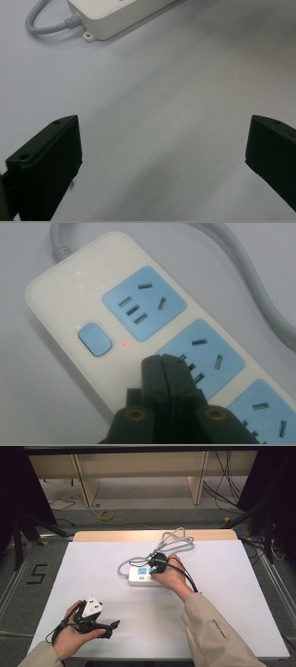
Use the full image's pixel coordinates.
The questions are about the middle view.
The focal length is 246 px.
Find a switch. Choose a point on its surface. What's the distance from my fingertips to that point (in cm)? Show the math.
Where the fingertips would meet: at (158, 377), depth: about 11.2 cm
Switch: at (95, 339), depth: about 12.4 cm
Forward = object depth - fingertip depth = 12.4 - 11.2 = 1.2 cm
Right of the fingertips: about -3.1 cm
Down from the fingertips: about -1.8 cm
Distance = sqrt(forward^2 + right^2 + down^2) = sqrt(1.2^2 + (-3.1)^2 + (-1.8)^2) = 3.8 cm
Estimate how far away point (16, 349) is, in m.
0.150
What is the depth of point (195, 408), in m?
0.077
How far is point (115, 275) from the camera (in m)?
0.135
